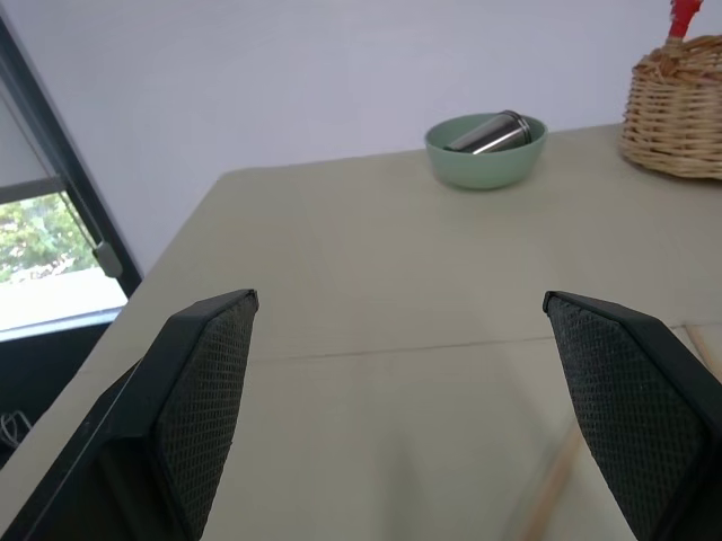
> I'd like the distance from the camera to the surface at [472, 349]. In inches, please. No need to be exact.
about 12 inches
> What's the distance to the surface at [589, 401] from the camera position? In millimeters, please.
about 85 millimeters
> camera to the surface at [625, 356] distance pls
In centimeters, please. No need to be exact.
about 7 centimeters
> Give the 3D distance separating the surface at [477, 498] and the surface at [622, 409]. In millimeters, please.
about 167 millimeters
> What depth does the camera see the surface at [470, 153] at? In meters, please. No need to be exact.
about 0.47 meters
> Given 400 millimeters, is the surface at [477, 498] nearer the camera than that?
yes
